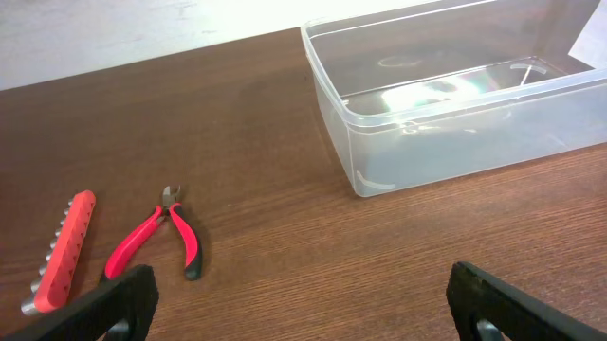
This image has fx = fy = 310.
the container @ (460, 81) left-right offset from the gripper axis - 19.7 centimeters right.
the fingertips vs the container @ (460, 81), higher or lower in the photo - Lower.
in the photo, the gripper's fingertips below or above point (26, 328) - Above.
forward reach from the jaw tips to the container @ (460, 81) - 32.6 centimeters.
